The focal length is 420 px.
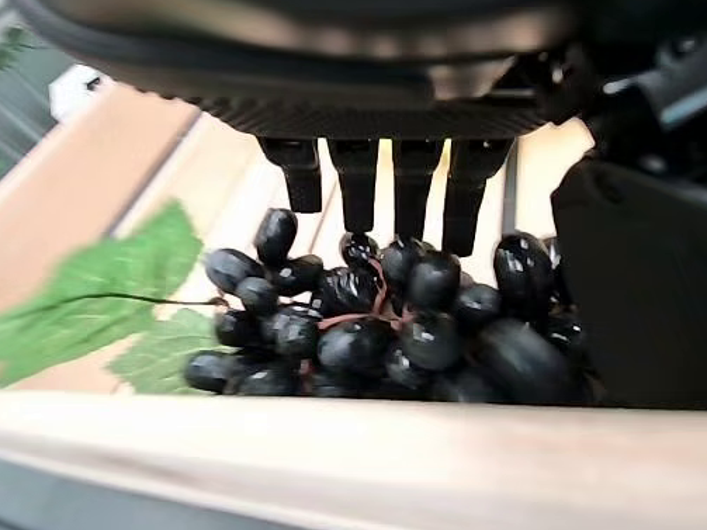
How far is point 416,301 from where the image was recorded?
0.124 metres

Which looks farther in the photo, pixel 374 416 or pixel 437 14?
pixel 374 416

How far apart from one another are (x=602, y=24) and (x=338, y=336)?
0.098 m

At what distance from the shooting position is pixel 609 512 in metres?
0.059

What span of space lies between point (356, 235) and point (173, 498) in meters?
0.119

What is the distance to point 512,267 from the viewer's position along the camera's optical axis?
4.70 inches

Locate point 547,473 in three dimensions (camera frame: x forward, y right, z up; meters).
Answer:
(0.062, 0.029, -0.031)

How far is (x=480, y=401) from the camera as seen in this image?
10.1 cm

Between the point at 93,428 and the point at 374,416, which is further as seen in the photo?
the point at 93,428

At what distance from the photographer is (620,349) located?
7.3 cm

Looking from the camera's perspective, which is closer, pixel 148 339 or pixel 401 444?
pixel 401 444

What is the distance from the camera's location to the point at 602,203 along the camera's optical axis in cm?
6.1

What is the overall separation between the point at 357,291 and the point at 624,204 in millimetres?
89

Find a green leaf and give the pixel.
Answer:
(92, 290)

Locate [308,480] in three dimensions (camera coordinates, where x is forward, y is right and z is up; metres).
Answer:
(0.085, -0.009, -0.043)

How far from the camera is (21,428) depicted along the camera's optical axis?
0.142m

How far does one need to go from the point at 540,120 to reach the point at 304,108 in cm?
3.8

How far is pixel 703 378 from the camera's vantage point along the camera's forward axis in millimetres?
63
